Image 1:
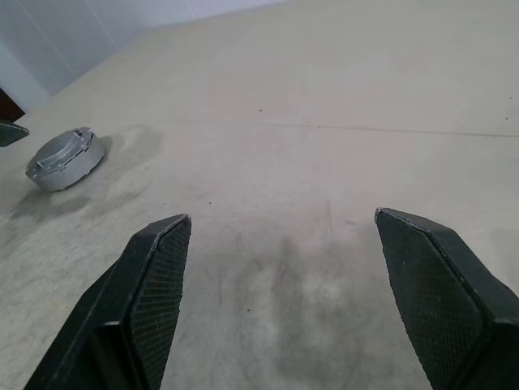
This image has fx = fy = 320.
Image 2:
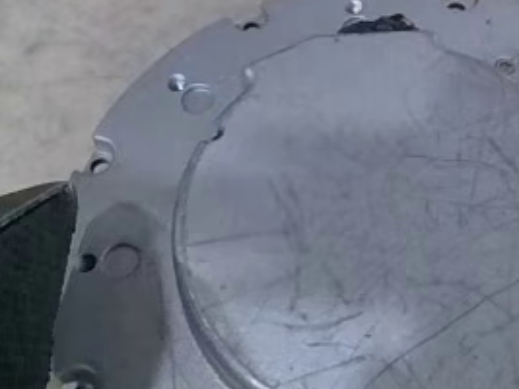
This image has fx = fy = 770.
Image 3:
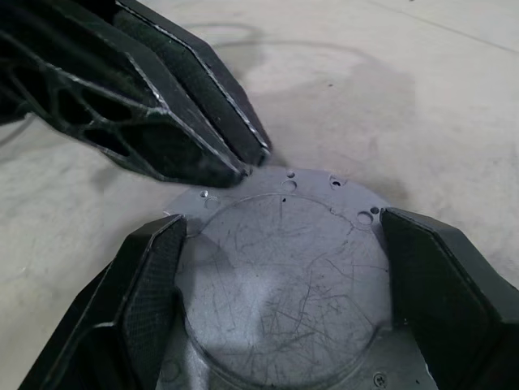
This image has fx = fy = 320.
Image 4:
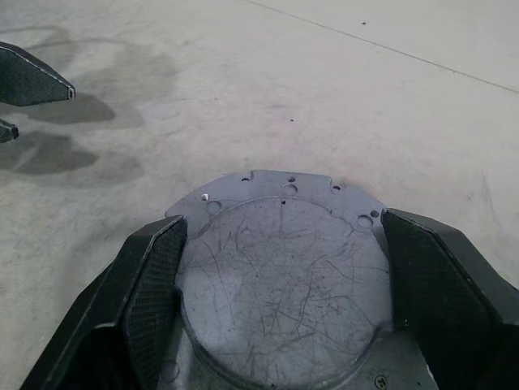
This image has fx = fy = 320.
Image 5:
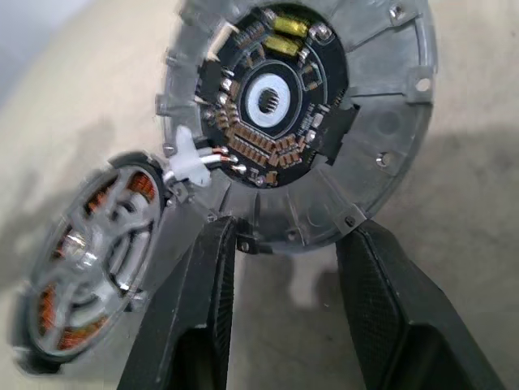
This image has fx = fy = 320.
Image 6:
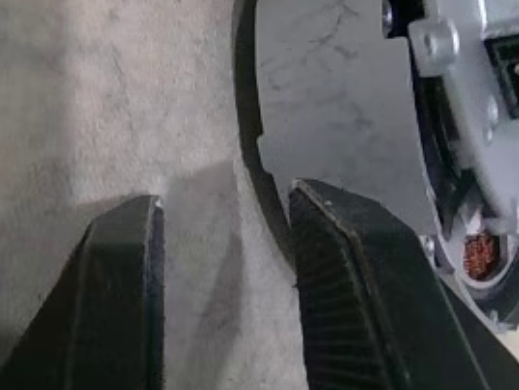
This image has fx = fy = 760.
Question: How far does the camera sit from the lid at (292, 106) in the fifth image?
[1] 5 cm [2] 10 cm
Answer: 2

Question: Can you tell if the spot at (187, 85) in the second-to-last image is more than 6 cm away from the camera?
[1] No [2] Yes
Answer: 2

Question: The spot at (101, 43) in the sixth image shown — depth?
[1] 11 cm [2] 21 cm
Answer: 1

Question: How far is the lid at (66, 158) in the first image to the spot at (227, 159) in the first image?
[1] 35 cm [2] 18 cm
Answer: 2

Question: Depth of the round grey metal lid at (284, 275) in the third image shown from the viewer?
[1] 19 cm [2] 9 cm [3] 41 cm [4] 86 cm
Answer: 2

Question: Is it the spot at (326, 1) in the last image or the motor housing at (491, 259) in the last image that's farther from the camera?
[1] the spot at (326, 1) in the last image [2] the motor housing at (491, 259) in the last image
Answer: 2

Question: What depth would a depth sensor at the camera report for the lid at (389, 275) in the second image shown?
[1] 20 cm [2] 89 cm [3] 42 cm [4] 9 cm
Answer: 4

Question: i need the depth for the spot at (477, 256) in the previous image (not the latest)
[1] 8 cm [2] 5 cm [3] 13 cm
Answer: 1

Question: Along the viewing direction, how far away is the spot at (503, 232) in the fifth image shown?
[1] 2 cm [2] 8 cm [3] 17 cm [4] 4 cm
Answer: 2

